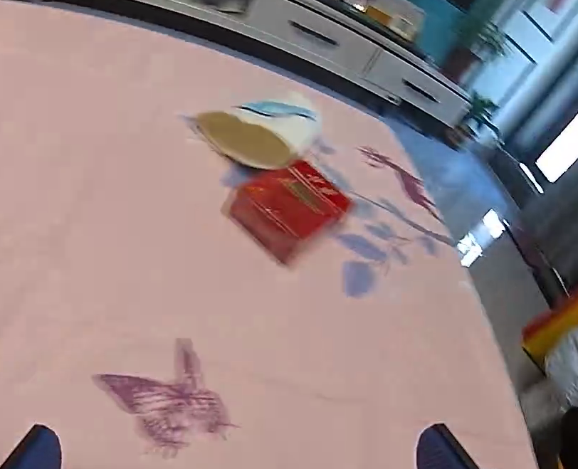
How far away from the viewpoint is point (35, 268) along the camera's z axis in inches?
7.12

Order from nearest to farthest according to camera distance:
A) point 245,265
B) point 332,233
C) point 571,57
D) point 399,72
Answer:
point 245,265, point 332,233, point 399,72, point 571,57

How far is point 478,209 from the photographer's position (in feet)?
6.318

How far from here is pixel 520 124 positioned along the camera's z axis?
2.548m

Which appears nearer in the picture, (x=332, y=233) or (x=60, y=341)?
(x=60, y=341)

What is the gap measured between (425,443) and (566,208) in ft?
7.694

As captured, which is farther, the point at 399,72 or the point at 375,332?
the point at 399,72

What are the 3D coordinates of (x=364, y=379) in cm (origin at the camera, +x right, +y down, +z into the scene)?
(4.4, 8.1, 23.7)

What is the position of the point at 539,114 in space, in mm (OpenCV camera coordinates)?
(1638, -841, 2457)

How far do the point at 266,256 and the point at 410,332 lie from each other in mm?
114

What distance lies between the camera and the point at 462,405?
0.265 meters

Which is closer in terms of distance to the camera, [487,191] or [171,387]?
[171,387]

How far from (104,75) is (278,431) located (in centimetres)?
31.2

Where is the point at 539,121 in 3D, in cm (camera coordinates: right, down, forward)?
(166.2, -80.4, 249.3)

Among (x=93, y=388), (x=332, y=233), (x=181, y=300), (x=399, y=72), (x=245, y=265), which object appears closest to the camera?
(x=93, y=388)

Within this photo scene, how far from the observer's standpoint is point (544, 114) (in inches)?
96.71

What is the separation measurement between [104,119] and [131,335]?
0.178 metres

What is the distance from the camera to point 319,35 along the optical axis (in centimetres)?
174.9

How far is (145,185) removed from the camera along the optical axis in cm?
25.9

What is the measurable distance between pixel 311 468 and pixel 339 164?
0.292 meters

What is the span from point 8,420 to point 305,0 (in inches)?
72.57

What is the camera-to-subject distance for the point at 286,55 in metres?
1.811

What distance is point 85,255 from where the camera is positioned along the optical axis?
0.201m
